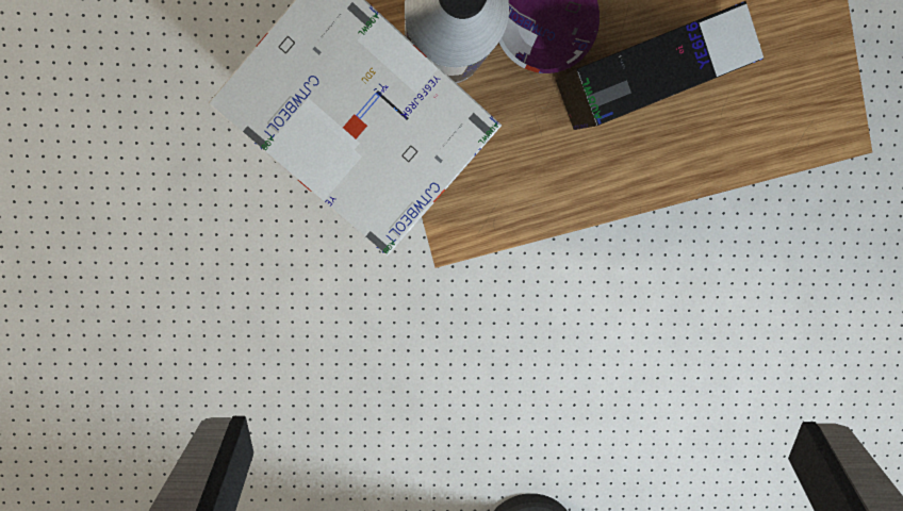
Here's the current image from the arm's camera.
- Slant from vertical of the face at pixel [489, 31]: 29°
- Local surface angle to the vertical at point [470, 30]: 29°
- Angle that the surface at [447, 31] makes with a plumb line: 29°
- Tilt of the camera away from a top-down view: 9°
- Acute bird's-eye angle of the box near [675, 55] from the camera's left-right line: 22°
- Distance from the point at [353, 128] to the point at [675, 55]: 296 mm
